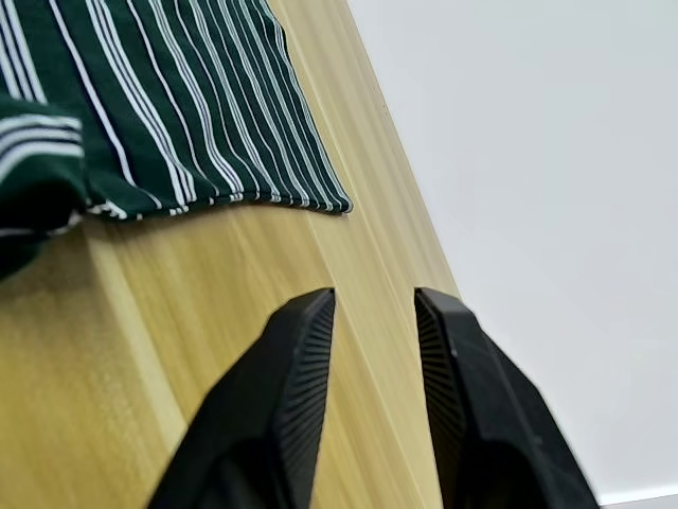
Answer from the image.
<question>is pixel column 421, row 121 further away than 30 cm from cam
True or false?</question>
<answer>true</answer>
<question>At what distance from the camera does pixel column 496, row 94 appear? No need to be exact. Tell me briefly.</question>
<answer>About 55 cm from the camera.</answer>
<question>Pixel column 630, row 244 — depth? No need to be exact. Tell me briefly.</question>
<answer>54 cm from the camera.</answer>
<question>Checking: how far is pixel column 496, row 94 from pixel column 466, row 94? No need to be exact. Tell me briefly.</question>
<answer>5 cm</answer>
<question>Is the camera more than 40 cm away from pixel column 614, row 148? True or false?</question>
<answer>true</answer>
